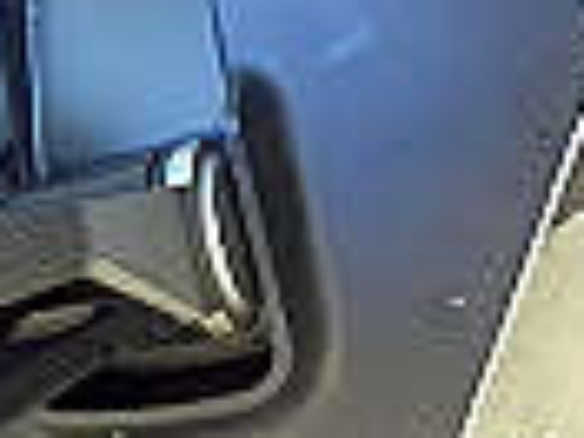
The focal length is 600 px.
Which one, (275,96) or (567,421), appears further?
(567,421)

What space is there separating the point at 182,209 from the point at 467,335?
0.632 ft

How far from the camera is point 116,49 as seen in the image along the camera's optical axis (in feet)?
1.653

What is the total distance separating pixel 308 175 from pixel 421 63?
10.6 cm

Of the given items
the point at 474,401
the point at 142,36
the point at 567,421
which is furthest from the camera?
the point at 567,421

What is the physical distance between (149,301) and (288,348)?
110 mm

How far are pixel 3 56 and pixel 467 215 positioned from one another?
412 mm

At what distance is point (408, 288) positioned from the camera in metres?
0.396

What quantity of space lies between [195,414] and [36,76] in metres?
0.334

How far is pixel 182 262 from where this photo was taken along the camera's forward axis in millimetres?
332

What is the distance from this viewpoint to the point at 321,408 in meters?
0.399

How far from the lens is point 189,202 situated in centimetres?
34.2

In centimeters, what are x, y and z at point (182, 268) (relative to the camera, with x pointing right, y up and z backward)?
(-6.1, -2.8, -33.1)

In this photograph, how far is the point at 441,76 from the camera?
1.323ft

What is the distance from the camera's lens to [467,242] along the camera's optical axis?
39.2cm

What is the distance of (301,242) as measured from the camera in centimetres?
40.6

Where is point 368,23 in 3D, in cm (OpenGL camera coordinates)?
(5.2, 13.6, -41.6)

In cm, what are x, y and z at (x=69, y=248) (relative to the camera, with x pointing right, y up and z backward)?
(-9.8, -1.3, -25.7)

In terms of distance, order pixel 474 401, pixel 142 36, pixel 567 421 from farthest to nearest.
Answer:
pixel 567 421
pixel 142 36
pixel 474 401

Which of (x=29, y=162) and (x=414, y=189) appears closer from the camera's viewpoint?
(x=414, y=189)

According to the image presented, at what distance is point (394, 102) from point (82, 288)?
0.237 m

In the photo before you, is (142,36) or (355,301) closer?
(355,301)

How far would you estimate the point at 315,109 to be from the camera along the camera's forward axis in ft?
1.367
